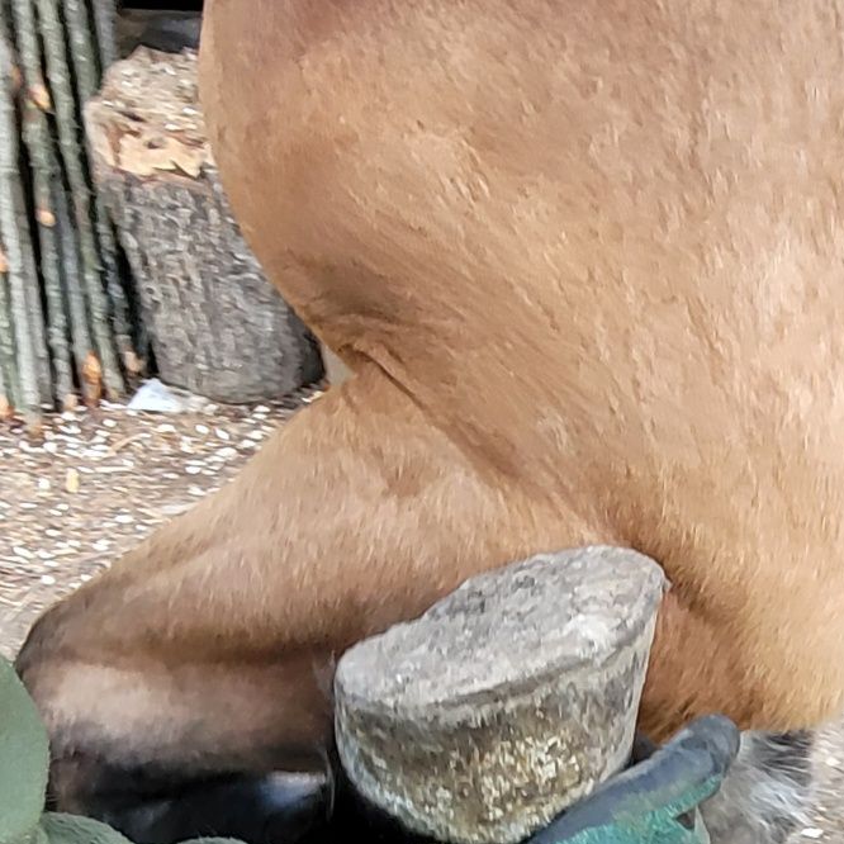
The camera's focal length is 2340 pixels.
Q1. I need the length of the cut log located at (188, 241). I need it in m.
A1. 0.38 metres

Q2. I'd like the distance from the camera to the teal glove. I need it in m.
A2. 1.07 metres

Q3. What's the straight distance from the cut log located at (188, 241) over to the teal glove located at (639, 834), in m?
A3. 1.49 metres

